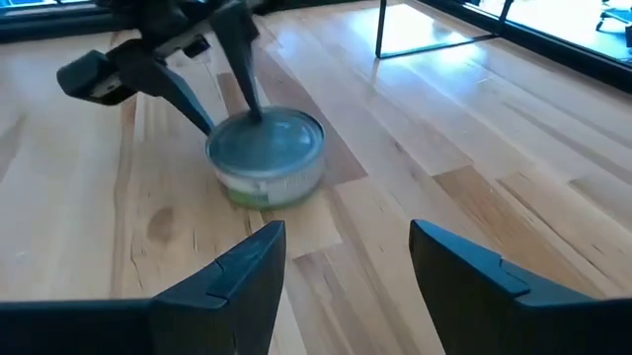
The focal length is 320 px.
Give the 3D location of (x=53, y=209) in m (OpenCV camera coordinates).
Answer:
(-0.193, 0.022, 0.227)

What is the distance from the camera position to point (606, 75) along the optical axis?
0.36 m

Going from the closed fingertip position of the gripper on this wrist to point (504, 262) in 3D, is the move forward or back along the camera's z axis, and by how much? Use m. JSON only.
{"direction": "back", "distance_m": 0.035}

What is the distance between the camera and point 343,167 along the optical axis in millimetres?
260

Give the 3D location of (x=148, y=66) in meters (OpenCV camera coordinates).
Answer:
(-0.128, -0.082, 0.232)

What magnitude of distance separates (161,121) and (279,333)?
24.2 cm

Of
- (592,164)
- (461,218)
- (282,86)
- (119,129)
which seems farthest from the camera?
(282,86)

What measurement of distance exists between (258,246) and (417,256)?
49 mm

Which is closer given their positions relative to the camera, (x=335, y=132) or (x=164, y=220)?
(x=164, y=220)

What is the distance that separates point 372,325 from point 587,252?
0.15m

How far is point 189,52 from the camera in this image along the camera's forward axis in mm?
266

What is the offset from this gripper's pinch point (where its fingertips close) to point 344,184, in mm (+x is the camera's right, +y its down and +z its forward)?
(6, -14, 135)

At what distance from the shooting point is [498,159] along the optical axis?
266 mm

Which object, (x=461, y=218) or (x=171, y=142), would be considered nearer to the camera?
(x=461, y=218)

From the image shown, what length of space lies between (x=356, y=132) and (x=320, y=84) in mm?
103

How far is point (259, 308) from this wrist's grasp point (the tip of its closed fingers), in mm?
44

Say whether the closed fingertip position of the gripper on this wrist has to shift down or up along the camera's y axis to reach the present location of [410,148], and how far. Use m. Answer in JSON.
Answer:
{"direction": "up", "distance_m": 0.045}

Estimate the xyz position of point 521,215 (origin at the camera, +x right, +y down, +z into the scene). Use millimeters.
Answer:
(138, 25, 221)

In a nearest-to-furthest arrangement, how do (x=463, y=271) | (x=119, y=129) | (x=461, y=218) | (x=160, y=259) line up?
(x=463, y=271) → (x=160, y=259) → (x=461, y=218) → (x=119, y=129)

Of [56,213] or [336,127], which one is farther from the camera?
[336,127]

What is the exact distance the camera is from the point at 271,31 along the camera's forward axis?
0.50m

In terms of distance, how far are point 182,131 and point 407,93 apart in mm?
235

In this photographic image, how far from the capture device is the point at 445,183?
0.802ft

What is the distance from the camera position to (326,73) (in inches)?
15.18

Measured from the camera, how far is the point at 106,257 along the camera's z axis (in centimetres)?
19.7

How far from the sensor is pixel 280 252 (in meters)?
0.10

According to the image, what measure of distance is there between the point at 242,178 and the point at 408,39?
1.212 ft
